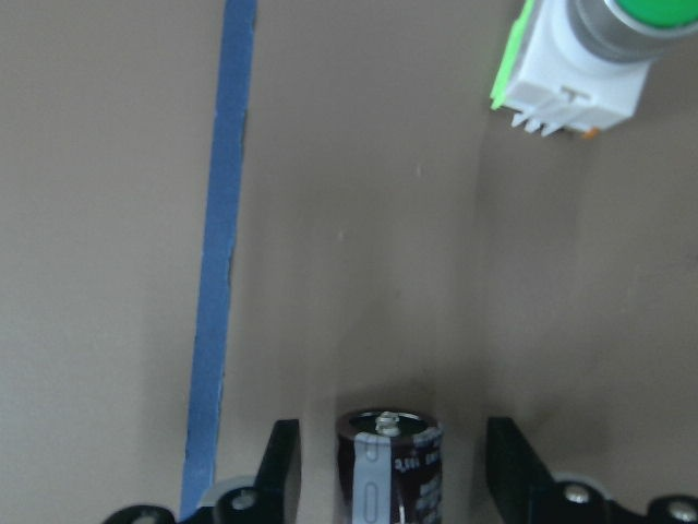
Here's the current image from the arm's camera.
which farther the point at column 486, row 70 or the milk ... not in the image
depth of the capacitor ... 12.8cm
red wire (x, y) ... no red wire visible
